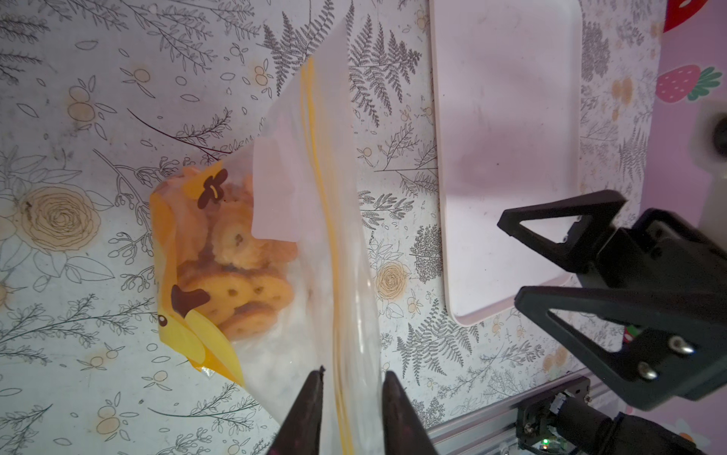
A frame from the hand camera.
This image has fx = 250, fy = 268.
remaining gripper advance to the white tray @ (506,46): 314 millimetres
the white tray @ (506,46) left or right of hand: Right
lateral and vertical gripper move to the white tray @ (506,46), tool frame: Right by 186 millimetres; up by 142 millimetres
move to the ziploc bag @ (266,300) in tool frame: Left by 62 millimetres; down by 30 millimetres; forward by 78 millimetres
